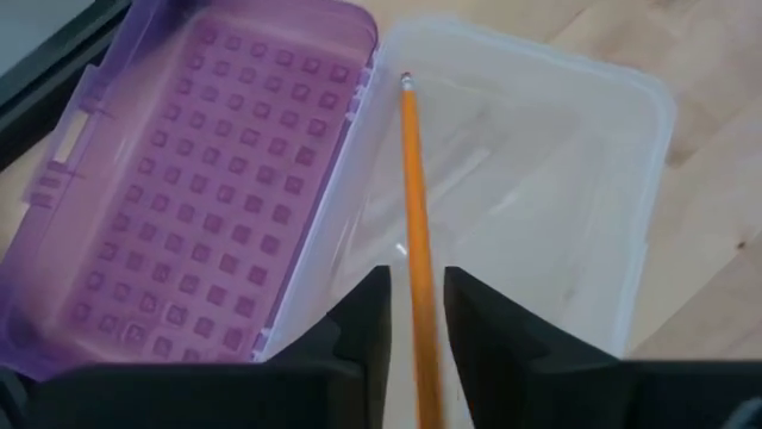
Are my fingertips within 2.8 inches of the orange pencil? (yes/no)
Yes.
